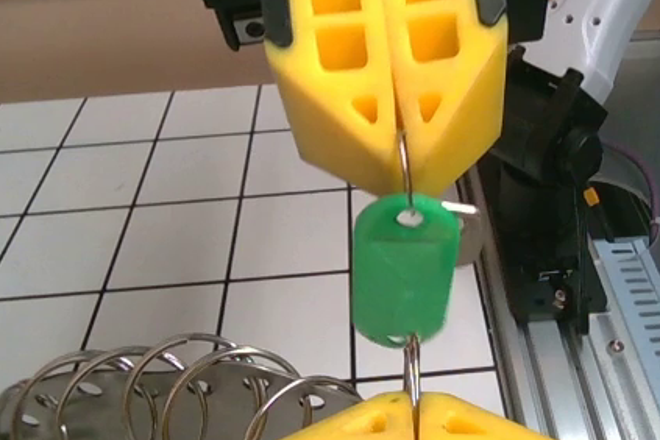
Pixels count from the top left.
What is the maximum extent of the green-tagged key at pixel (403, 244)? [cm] 3.0cm
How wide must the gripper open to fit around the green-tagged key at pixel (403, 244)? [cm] 2.0cm
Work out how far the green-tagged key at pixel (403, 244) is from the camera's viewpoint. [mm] 119mm
